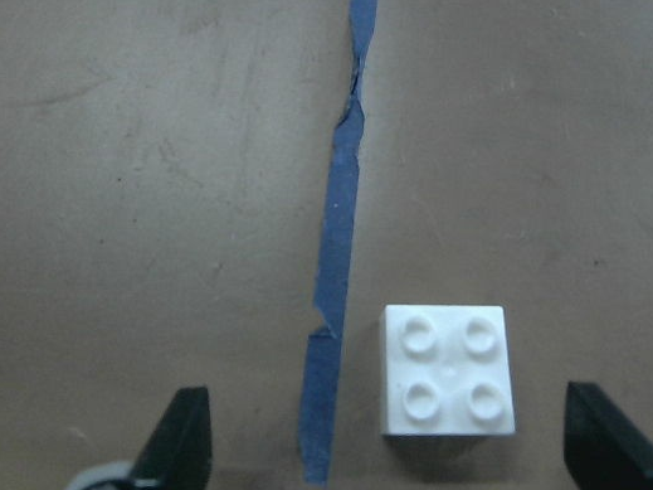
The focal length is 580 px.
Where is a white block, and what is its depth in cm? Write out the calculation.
Location: (446, 359)
Edge pixels: (447, 306), (447, 433)
Size in pixels = 433 - 306 = 127 px
Actual size ≈ 3.1 cm
Depth = focal length * actual size / size in pixels = 580 * 3.1 / 127 = 14.2 cm
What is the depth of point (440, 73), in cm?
20.7
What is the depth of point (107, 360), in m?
0.168
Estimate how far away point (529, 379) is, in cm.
16.6
